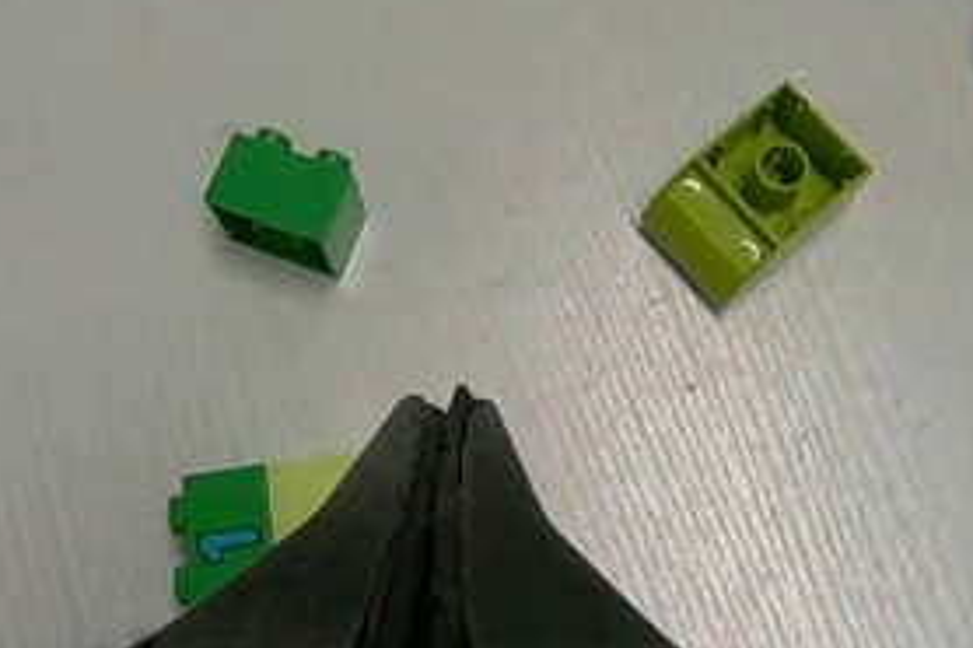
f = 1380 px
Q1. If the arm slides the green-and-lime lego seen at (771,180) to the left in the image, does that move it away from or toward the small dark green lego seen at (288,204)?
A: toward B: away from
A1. A

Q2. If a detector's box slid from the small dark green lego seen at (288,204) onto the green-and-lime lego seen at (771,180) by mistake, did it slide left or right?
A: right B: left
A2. A

